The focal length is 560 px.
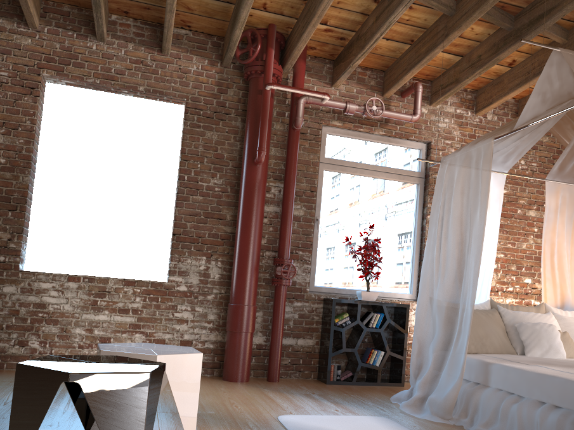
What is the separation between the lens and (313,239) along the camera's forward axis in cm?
589

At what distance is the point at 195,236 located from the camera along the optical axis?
5522 mm

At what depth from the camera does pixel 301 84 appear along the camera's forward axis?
572cm

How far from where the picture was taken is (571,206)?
5.15 meters

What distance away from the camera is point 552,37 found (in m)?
5.07

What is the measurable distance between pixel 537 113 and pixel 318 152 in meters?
2.36

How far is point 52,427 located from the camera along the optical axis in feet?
10.3

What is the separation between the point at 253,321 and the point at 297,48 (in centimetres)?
258

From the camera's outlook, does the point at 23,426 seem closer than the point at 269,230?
Yes

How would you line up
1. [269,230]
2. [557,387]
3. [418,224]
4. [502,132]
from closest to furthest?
[557,387], [502,132], [269,230], [418,224]

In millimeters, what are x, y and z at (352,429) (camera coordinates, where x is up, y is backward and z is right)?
(-1386, -3511, 427)

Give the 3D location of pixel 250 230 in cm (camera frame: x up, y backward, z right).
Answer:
(-15, -534, -34)

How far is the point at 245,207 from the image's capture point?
5.38 metres

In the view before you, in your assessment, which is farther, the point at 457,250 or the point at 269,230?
the point at 269,230

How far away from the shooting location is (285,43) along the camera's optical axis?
227 inches

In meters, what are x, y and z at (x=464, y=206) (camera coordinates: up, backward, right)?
(0.07, -4.33, 1.39)

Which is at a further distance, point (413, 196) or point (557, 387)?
point (413, 196)

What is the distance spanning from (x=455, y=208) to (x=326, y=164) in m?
1.94

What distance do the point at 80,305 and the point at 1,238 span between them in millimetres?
895

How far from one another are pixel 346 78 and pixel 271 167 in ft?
3.93

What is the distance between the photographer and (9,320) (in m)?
5.02

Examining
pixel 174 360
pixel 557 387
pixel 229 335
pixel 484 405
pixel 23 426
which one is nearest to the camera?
pixel 23 426

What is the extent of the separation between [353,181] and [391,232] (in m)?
0.71
